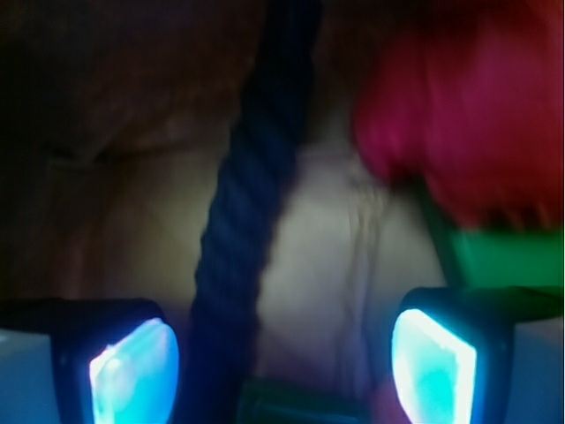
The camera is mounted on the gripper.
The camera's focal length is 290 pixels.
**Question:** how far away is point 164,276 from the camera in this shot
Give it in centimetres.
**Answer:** 10.3 centimetres

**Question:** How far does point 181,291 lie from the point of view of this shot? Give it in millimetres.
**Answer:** 101 millimetres

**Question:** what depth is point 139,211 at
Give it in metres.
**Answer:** 0.107 metres

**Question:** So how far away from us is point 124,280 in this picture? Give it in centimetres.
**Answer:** 10.6 centimetres

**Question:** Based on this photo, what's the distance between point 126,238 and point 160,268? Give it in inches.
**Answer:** 0.7 inches

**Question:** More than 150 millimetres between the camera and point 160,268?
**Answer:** No

